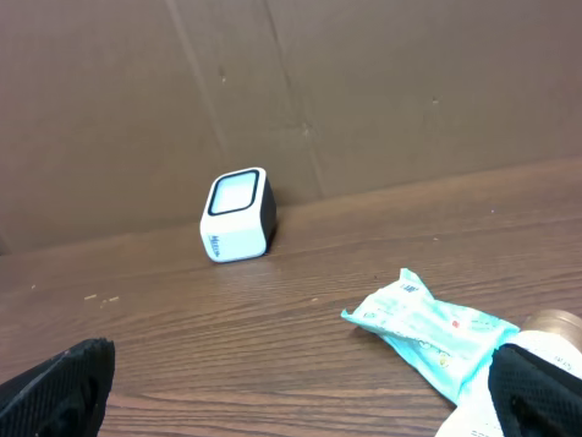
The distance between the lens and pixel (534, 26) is 47.2 centimetres.
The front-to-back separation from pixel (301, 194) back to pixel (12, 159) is 14.4 centimetres.
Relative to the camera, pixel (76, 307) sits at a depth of 56.9 centimetres.
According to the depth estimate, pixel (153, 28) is 59.8 centimetres from the camera.
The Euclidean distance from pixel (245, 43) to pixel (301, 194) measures 24.8 centimetres.
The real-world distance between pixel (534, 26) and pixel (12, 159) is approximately 93.8 centimetres.
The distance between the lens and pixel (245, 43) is 57.4 centimetres.
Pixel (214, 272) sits 54.3 centimetres from the camera.
